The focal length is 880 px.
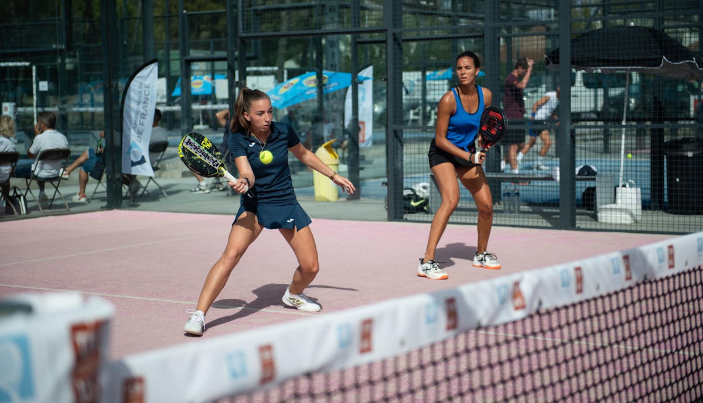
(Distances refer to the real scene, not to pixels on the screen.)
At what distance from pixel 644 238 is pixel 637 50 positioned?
274 cm

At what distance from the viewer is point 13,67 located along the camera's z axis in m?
13.3

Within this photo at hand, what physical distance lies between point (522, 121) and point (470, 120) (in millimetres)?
4611

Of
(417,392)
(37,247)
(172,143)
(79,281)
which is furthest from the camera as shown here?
(172,143)

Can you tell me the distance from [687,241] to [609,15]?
847 centimetres

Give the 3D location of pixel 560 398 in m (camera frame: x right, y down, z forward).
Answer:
(0.94, 0.88, 3.93)

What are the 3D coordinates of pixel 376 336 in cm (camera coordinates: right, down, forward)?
(8, 40, 259)

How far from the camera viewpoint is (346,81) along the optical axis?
16.5 m

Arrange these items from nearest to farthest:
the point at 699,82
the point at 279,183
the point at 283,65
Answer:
the point at 279,183, the point at 699,82, the point at 283,65

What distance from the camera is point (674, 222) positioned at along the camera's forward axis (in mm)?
11156

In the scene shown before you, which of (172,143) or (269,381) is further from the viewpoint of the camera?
(172,143)

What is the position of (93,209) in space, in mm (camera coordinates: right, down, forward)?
(-4078, 120, 13875)

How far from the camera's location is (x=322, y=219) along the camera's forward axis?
12.3 metres

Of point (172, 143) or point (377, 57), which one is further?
point (172, 143)

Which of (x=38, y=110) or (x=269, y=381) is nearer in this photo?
(x=269, y=381)

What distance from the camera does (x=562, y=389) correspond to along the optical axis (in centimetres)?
388

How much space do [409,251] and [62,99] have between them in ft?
22.5

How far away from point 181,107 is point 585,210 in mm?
10128

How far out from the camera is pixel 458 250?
935cm

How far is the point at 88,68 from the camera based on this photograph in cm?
1402

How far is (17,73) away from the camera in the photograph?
43.7ft

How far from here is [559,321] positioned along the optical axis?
4.08 metres

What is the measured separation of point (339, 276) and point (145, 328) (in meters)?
2.27
